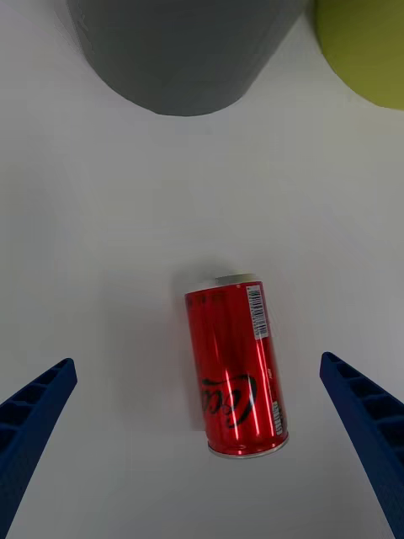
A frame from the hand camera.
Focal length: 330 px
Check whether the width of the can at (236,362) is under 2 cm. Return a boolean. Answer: False
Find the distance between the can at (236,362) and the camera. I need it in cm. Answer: Roughly 19.5 cm.
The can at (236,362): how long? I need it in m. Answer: Roughly 0.099 m.
